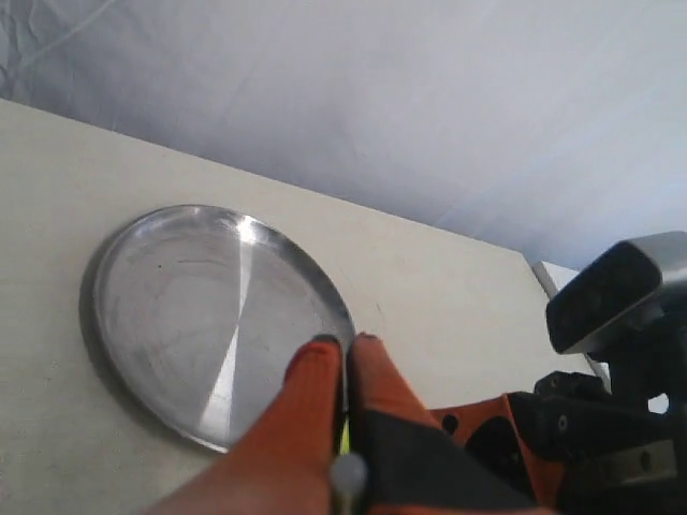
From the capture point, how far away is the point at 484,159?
2.963ft

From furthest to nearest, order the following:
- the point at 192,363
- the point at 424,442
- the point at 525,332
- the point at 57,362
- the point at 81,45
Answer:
the point at 525,332, the point at 81,45, the point at 192,363, the point at 57,362, the point at 424,442

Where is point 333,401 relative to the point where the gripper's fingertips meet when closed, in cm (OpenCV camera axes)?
(-0.3, -0.4, -3.1)

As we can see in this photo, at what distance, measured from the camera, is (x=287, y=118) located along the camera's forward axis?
2.430 ft

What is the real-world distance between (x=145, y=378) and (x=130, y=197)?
18.7 cm

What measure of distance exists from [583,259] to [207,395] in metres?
1.07

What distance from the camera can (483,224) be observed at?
3.423ft

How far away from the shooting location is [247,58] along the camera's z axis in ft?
2.15

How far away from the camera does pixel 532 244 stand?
44.94 inches

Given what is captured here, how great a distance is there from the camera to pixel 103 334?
0.39 metres

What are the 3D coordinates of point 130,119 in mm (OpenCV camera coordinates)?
(-272, -147, 685)

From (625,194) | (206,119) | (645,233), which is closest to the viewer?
(206,119)

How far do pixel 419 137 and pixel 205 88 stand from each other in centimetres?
33.4

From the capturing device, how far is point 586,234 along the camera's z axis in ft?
3.83

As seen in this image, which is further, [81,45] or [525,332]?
[525,332]

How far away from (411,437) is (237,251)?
479mm

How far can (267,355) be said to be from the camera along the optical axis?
0.48 metres

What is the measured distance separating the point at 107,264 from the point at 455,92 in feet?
1.80

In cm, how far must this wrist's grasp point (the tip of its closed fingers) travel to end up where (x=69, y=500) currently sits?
29.4

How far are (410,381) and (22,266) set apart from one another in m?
0.38

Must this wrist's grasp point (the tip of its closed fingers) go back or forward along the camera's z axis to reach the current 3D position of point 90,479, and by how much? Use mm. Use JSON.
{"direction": "forward", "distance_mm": 218}

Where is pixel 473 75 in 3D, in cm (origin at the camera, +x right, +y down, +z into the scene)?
(18.9, -22.7, 76.1)

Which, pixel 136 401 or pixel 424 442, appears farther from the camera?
pixel 136 401

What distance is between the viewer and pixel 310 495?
0.06 meters

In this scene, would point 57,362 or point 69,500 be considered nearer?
point 69,500

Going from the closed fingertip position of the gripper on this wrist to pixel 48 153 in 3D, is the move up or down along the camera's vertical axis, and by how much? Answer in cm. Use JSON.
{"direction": "up", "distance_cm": 10.4}

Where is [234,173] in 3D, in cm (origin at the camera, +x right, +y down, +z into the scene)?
(-12.7, -7.1, 62.3)
